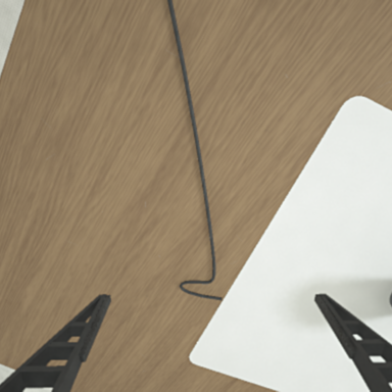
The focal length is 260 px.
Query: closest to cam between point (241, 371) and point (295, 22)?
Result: Point (295, 22) is closer.
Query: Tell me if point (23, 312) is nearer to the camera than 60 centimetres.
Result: Yep
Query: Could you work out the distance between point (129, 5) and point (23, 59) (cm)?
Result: Somewhere around 11.4 centimetres.
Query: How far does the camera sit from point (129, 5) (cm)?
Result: Depth: 23.1 centimetres.
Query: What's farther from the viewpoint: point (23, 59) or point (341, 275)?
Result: Farther: point (341, 275)
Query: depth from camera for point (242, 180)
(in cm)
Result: 28.6 centimetres.
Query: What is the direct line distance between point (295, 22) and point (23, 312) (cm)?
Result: That's roughly 48.4 centimetres.
